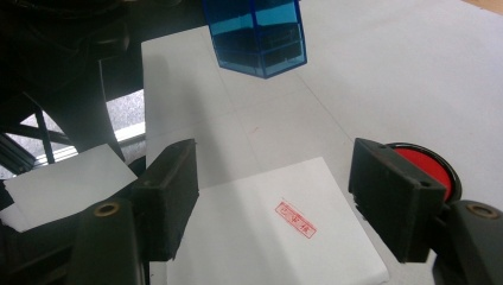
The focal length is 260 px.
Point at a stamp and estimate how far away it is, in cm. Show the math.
Location: (287, 211)
Edge pixels: (278, 205), (313, 234)
Size in the image = sqrt((313 - 278)**2 + (234 - 205)**2) = 45 px
True size ~ 3.5 cm
Depth = focal length * true size / size in the image = 260 * 3.5 / 45 = 20.2 cm
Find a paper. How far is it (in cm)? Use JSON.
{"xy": [58, 189], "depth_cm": 27.0}
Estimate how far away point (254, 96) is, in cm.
31.1
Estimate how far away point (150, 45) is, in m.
0.441
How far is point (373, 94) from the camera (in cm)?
28.4
